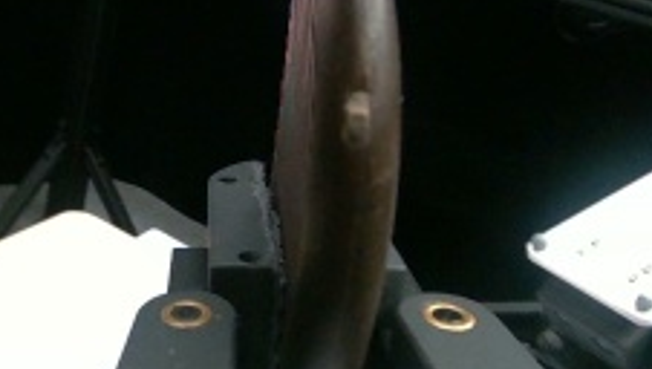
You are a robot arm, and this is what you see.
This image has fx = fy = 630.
camera to pixel (73, 157) distance pls
No need to be exact.
It's about 1.6 meters away.

what depth is pixel (514, 263) at
No need to be exact.
Somewhere near 1.4 meters.

State how much farther from the camera pixel (183, 99) is than pixel (385, 131). No need to be exact.
Depth difference is 1.5 meters.

I'd like to know which is nearer the camera: pixel (53, 116) or pixel (353, 229).
The closer one is pixel (353, 229).

Depth reading at pixel (615, 255)? No need to be exact.
It's roughly 0.3 meters from the lens.

What distance is there between pixel (353, 229) and pixel (73, 157)? No need to be exact.
They're about 1.6 meters apart.

Kindly provide the distance between pixel (514, 263) and pixel (53, 116). No need to be exact.
Best guess: 1.2 meters.

